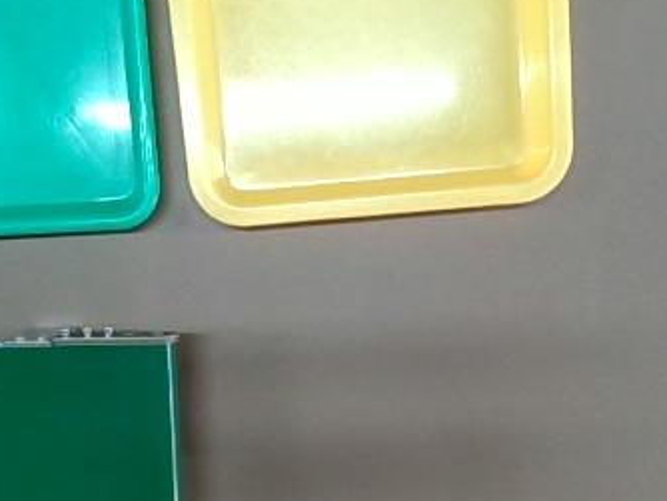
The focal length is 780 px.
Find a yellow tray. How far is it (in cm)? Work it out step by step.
Location: (372, 6)
Opposite edges: (174, 43), (567, 28)
Span in pixels = √((567 − 174)² + (43 − 28)²) = 393 px
Actual span ≈ 26.6 cm
Depth = focal length × actual span / span in pixels = 780 × 26.6 / 393 = 52.8 cm
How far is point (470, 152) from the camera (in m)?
0.55
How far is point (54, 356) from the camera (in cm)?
51.5
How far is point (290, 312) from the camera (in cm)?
57.4
